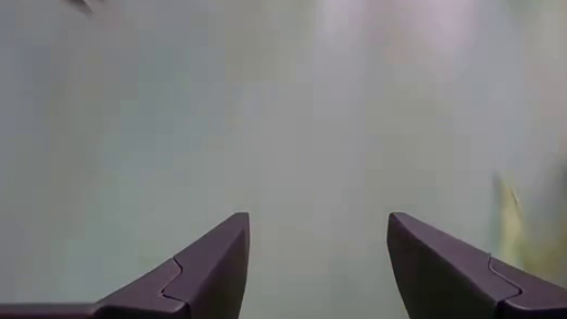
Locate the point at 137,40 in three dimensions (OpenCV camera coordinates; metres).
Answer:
(-0.142, -0.115, 0.352)

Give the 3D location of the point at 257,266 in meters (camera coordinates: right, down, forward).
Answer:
(-0.018, 0.075, 0.250)

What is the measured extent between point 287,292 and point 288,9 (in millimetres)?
249

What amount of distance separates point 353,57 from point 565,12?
0.174 metres

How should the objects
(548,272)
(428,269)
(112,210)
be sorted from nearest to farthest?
(428,269)
(548,272)
(112,210)

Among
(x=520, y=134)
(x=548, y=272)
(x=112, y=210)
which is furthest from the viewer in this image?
(x=112, y=210)

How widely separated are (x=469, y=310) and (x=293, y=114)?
0.237 m

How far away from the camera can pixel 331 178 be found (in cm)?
26.4

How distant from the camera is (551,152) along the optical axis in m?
0.241

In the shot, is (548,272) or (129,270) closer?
(548,272)

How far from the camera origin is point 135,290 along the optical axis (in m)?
0.062

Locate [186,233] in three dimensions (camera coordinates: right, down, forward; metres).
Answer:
(-0.073, 0.056, 0.268)

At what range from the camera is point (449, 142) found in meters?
0.258

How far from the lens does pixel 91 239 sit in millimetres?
281

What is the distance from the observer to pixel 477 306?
62mm

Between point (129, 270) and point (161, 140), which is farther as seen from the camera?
point (161, 140)

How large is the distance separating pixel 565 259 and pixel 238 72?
0.902 feet

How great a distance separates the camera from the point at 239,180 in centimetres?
27.7

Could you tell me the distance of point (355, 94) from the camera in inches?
11.31

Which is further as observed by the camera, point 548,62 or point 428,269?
point 548,62

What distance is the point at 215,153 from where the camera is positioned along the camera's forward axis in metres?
0.290

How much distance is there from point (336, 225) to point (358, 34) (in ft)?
0.553

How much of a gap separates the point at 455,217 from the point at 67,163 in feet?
1.040
